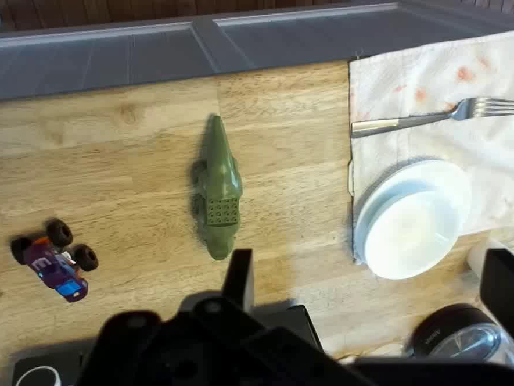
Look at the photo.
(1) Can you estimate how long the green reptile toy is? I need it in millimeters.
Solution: roughly 155 millimetres
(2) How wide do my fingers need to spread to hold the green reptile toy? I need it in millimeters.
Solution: roughly 46 millimetres
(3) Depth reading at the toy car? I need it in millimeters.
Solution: roughly 433 millimetres
